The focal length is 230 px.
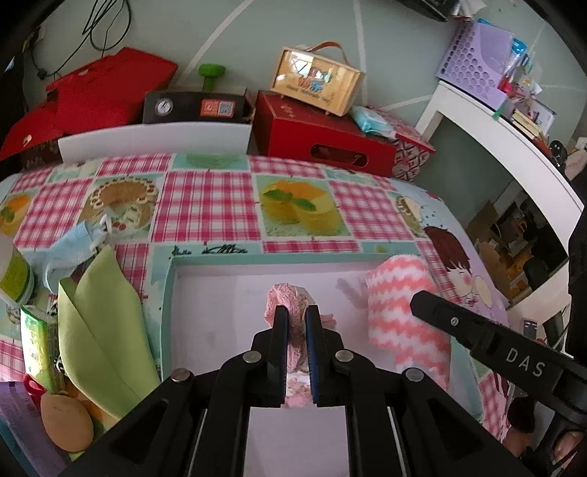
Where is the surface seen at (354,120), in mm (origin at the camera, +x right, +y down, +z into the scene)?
(163, -322, 550)

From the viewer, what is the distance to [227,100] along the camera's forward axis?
33.4 centimetres

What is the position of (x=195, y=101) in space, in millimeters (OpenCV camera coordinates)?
(-164, -233, 312)

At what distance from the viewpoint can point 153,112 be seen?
0.944ft

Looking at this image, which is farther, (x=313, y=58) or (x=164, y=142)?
(x=313, y=58)

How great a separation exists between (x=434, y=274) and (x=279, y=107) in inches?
17.73

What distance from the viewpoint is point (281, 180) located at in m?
0.327

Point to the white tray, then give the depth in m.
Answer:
[220,296], 0.192 m

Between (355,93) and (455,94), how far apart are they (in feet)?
1.206

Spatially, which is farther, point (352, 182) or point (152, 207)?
point (352, 182)

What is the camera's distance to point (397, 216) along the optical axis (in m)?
0.363

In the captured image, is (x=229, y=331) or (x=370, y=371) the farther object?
(x=229, y=331)

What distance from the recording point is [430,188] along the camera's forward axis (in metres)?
1.026

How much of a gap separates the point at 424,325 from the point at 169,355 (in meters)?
0.189

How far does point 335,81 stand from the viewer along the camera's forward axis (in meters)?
0.439

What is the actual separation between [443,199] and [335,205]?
113.3cm

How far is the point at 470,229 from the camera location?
1338mm

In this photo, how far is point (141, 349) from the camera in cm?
13.5
